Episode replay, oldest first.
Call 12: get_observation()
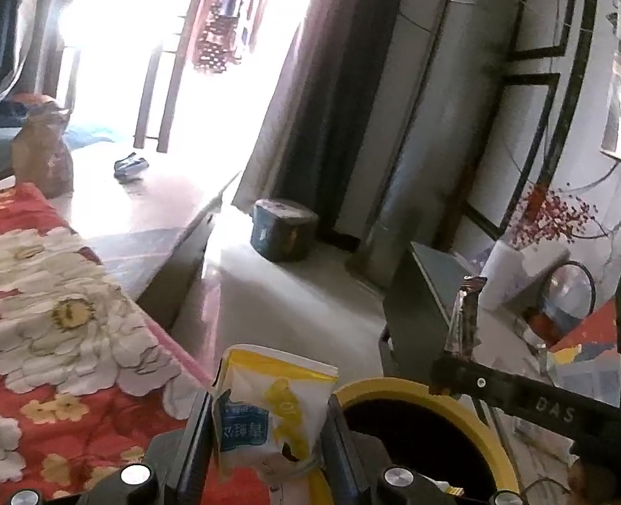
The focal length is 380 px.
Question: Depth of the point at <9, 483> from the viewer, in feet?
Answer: 0.4

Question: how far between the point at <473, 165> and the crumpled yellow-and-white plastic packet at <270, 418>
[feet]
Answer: 6.4

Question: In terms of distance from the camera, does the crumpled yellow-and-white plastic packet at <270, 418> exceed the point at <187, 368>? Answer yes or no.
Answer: No

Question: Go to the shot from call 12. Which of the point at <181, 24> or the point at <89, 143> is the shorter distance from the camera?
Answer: point at <89, 143>

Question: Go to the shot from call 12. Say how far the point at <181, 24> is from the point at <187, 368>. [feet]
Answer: 8.1

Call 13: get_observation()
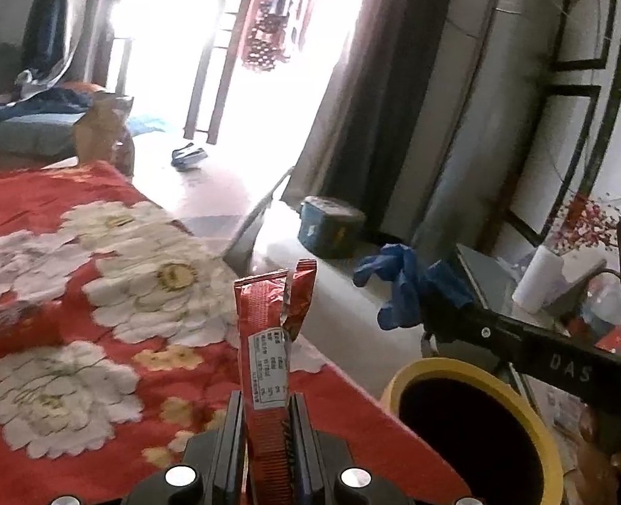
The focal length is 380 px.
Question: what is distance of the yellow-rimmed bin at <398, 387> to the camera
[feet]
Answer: 1.3

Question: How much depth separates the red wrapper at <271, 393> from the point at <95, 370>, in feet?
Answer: 0.4

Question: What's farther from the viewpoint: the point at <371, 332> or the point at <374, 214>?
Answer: point at <374, 214>

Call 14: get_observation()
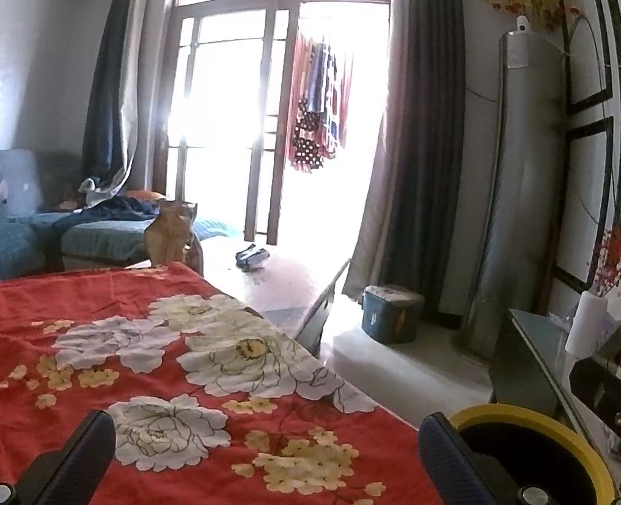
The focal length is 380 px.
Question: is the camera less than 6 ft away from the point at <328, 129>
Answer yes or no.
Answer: No

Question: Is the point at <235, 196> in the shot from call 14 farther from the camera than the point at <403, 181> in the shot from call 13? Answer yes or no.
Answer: Yes

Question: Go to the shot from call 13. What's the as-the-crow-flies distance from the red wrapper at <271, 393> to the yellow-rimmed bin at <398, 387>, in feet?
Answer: 1.1

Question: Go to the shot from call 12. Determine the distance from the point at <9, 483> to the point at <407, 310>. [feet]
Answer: 3.8

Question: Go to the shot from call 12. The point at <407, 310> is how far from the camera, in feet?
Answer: 3.9

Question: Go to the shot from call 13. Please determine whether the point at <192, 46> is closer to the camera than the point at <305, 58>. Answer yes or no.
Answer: Yes

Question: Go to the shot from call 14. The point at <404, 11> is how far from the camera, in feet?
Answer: 6.2

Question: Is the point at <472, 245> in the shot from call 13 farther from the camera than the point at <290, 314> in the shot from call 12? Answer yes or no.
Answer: Yes

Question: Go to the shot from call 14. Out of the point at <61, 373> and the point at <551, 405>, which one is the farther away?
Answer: point at <551, 405>

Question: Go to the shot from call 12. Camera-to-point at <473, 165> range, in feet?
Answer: 5.9

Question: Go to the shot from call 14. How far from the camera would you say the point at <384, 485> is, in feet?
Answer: 0.8

